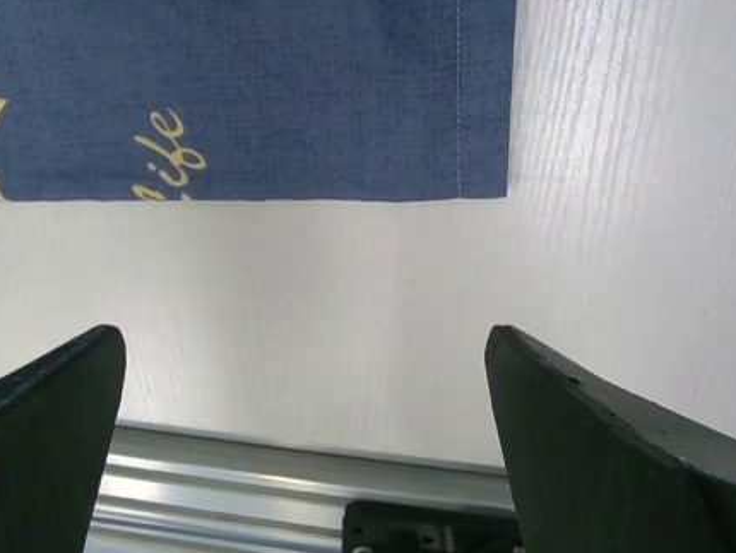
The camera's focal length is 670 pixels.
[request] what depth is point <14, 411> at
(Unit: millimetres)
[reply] around 92 mm
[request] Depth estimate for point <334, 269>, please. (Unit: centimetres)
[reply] around 31.3 cm
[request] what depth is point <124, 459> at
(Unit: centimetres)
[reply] around 40.5 cm
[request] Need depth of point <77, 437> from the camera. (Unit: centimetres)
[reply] around 11.7 cm
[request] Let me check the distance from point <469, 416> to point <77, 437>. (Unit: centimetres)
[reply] around 26.2 cm
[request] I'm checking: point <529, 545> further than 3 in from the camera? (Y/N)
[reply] Y
